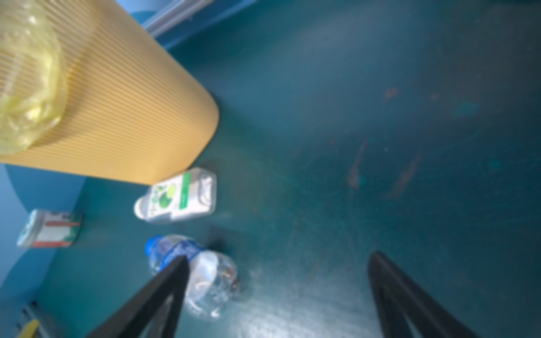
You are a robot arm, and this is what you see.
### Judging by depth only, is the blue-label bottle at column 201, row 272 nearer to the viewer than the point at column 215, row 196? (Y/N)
Y

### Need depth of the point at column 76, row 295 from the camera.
The point at column 76, row 295 sits 0.418 metres from the camera.

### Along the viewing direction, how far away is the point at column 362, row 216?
In this image, the depth of the point at column 362, row 216 is roughly 0.199 metres.

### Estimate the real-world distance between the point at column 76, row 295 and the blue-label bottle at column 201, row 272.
The distance from the point at column 76, row 295 to the blue-label bottle at column 201, row 272 is 0.441 metres.

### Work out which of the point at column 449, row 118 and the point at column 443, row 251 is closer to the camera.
Checking the point at column 449, row 118 against the point at column 443, row 251, the one with less depth is the point at column 443, row 251.

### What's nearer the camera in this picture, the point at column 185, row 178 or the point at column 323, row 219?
Of the point at column 323, row 219 and the point at column 185, row 178, the one nearer the lens is the point at column 323, row 219.

